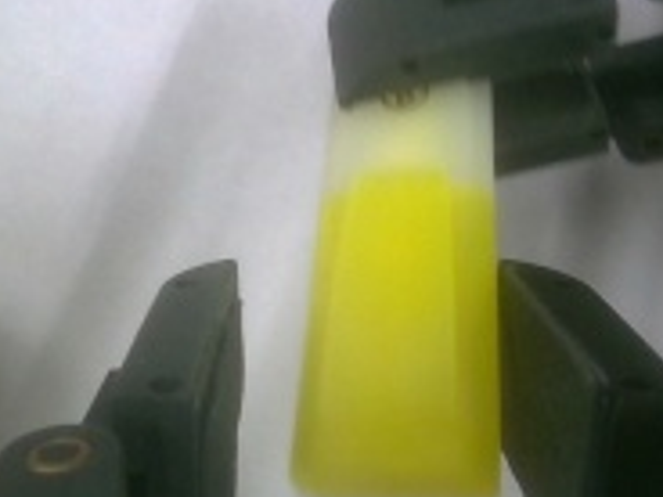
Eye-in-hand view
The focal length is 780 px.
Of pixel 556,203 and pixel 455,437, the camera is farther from pixel 556,203.
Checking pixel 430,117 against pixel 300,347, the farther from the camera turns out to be pixel 300,347.
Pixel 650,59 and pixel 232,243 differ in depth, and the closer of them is pixel 650,59.
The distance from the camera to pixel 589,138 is 5.5 inches.
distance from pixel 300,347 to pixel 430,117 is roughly 2.9 inches
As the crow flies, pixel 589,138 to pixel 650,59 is 0.6 inches.
